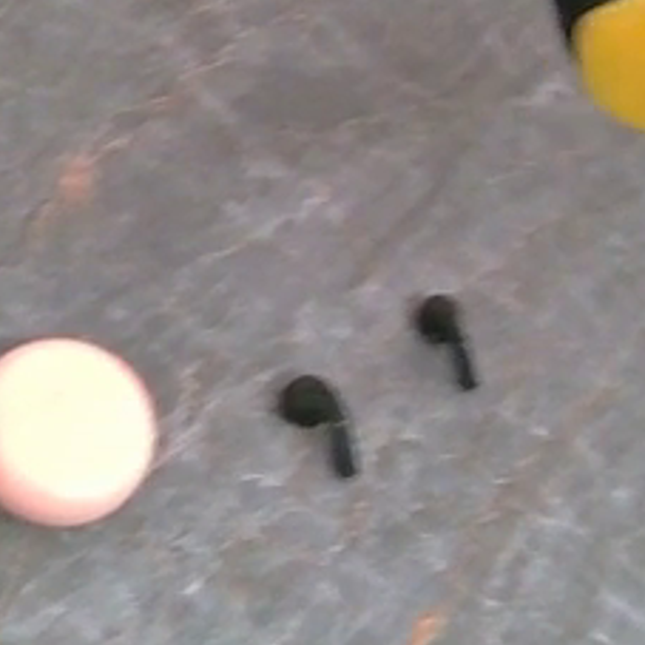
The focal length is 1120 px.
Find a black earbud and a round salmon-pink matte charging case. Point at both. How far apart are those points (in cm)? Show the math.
Black earbud: at (308, 399), depth ≈ 32.5 cm
Round salmon-pink matte charging case: at (63, 427), depth ≈ 28.3 cm
Gap in the image plane ≈ 6.5 cm
Depth gap = 32.5 − 28.3 = 4.2 cm
Total distance = √(gap in the image plane² + depth gap²) = √(6.5² + 4.2²) = 7.7 cm
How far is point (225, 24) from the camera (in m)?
0.407
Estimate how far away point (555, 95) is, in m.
0.446
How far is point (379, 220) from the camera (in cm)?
38.2
